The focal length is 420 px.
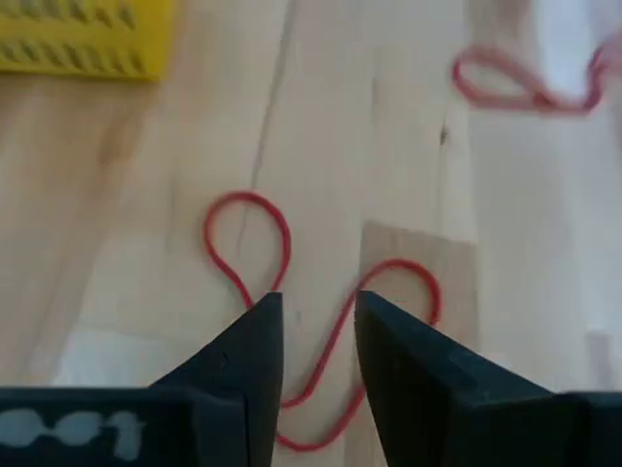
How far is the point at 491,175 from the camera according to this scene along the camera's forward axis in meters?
0.185

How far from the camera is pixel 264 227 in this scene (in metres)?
0.151

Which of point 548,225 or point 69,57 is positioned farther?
point 548,225

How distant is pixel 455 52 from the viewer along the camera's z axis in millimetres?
213

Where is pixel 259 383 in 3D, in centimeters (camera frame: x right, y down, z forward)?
(-0.8, 2.3, 6.4)

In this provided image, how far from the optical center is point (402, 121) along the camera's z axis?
187 millimetres

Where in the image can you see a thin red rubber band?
(255, 253)

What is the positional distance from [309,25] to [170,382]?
183mm

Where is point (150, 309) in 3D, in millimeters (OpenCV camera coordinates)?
(-51, 24, 130)

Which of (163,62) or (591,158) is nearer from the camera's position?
(163,62)

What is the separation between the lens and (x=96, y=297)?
12.8cm

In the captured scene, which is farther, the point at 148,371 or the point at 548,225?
the point at 548,225

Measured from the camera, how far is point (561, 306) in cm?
16.6

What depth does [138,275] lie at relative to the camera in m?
0.133

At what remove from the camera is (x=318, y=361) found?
136mm

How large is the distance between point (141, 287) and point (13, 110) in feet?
0.275

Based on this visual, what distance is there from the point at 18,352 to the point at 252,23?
161 mm
